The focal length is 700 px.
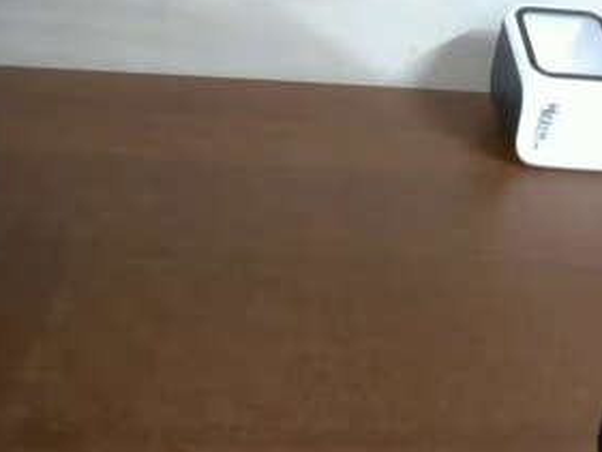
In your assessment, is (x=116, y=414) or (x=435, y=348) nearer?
(x=116, y=414)

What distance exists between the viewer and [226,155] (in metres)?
0.499

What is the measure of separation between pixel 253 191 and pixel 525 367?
0.200 meters

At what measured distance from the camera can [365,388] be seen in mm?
332

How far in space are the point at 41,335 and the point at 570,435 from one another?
9.81 inches

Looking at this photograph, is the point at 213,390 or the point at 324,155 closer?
the point at 213,390

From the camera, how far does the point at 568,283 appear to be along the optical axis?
412 millimetres

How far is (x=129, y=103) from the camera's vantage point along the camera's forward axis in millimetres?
551

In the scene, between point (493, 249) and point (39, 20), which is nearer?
point (493, 249)

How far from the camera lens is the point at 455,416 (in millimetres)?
323

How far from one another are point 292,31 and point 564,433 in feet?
1.313

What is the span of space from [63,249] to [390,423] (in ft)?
0.672

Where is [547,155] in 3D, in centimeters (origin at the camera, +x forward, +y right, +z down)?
(51.5, 17.9, -5.2)

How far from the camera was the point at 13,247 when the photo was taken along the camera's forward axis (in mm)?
391

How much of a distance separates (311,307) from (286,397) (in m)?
0.064

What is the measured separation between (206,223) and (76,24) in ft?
0.895

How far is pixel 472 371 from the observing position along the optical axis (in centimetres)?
34.7

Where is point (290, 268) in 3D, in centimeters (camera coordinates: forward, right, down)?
(39.8, -0.7, 2.4)

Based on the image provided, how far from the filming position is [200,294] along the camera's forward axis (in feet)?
1.227

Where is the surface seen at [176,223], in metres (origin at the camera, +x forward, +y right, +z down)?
(0.423, -0.076, -0.002)

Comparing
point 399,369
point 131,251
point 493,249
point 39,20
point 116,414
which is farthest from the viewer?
point 39,20

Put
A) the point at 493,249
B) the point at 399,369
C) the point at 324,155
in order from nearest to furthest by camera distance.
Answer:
the point at 399,369, the point at 493,249, the point at 324,155

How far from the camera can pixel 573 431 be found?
1.061 feet
